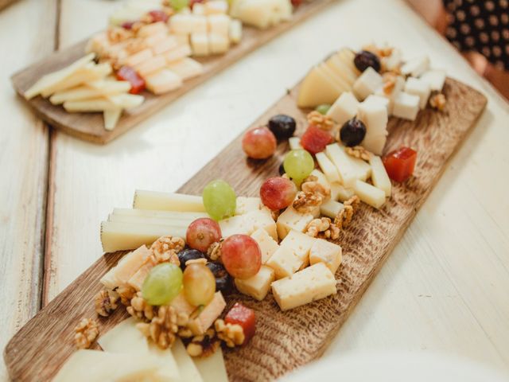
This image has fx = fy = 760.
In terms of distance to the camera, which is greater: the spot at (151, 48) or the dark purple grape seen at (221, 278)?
spot at (151, 48)
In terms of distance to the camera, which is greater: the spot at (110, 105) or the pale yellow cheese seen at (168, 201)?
spot at (110, 105)
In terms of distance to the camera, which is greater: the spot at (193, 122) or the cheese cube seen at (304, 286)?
spot at (193, 122)
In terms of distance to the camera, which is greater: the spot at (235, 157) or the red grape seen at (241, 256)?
spot at (235, 157)
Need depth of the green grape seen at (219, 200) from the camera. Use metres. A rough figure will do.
0.43
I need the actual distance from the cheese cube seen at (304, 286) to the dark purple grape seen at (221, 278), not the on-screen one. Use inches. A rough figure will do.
2
